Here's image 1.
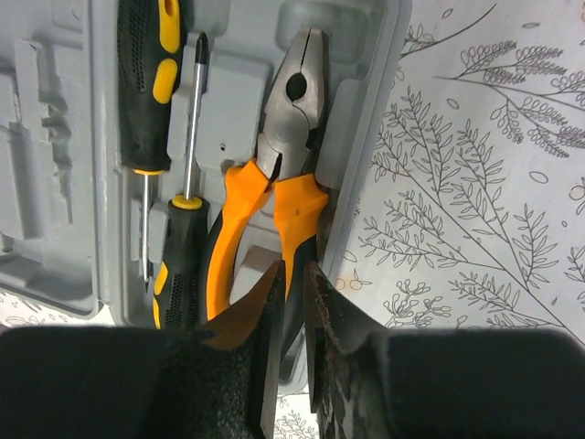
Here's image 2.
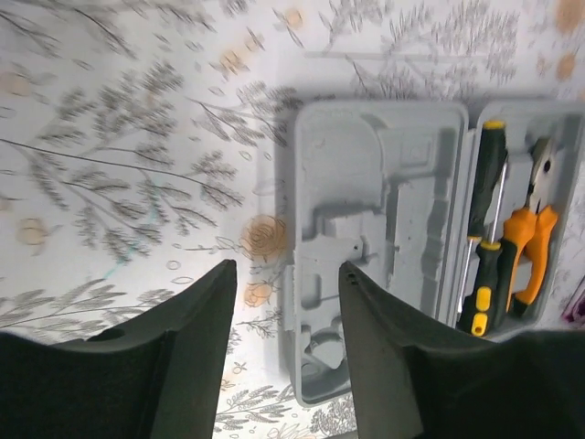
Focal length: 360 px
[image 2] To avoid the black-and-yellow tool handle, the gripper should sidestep left.
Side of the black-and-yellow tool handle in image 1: left.
